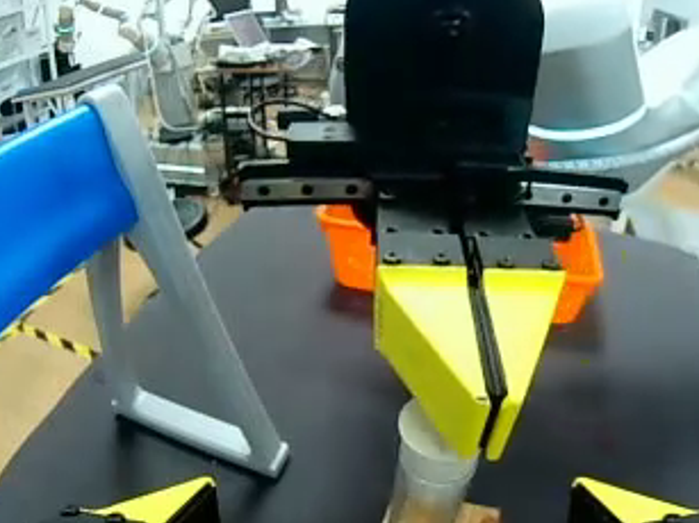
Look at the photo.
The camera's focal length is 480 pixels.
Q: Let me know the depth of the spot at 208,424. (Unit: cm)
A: 35.6 cm
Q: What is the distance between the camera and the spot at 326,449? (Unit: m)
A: 0.352 m
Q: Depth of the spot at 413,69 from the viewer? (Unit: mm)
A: 150 mm
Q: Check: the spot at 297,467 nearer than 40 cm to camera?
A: Yes
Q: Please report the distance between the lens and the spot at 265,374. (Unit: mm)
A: 422 mm
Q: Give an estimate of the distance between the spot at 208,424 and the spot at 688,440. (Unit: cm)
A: 41.4 cm
